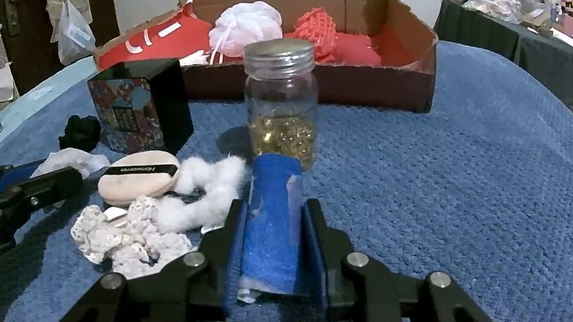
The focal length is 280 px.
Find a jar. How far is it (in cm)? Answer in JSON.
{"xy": [281, 89], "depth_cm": 14.8}
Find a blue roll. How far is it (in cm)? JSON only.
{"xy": [271, 245], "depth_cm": 10.5}
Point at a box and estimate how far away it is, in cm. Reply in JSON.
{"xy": [140, 98], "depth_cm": 17.1}
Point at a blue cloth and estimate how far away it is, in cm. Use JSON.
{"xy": [493, 189], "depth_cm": 13.9}
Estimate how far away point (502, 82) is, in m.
0.278
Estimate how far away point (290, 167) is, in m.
0.138
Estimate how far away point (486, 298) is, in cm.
8.4
